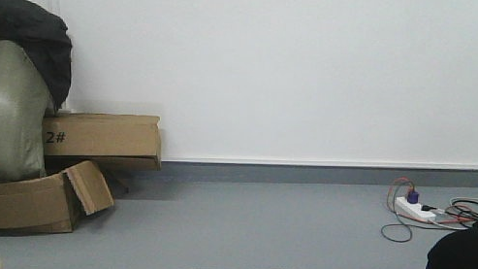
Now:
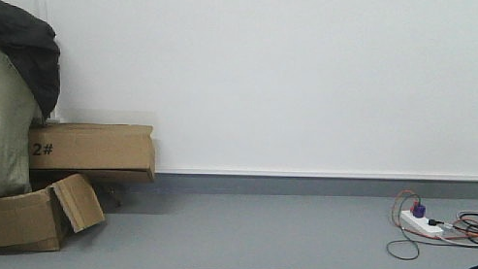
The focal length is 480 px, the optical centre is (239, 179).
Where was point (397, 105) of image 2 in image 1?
[393, 96]
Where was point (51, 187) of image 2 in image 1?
[65, 173]
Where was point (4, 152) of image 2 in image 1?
[21, 139]
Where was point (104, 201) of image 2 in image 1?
[113, 187]
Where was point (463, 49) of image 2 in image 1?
[457, 42]
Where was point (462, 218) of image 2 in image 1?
[454, 205]
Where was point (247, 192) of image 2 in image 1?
[249, 180]
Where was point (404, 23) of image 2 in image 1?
[400, 18]
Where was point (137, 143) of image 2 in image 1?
[144, 132]
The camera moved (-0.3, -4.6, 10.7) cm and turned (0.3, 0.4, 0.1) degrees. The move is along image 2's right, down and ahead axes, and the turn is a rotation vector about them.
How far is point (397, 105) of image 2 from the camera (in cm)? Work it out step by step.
In image 1: (393, 96)
Lens distortion: small
With the camera's turn undone = (393, 96) rotated by (-0.3, -0.4, -0.1) degrees = (389, 99)
Shift in x = 389 - 397 = -8 px, too small to triangulate
Depth by eye ≈ 230.2 cm
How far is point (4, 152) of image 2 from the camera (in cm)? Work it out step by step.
In image 1: (21, 139)
Lens distortion: small
With the camera's turn undone = (21, 139) rotated by (-0.3, -0.4, -0.1) degrees = (17, 142)
Shift in x = 17 - 4 = 13 px
Pixels from centre = 17 - 239 = -222 px
Depth = (focal length × move right - pixels from centre × move ahead) / shift = (480 × (-0.3) - (-222) × 10.7) / 13 = (-144 - (-2375.4)) / 13 = 2231.4 / 13 = 171.6 cm
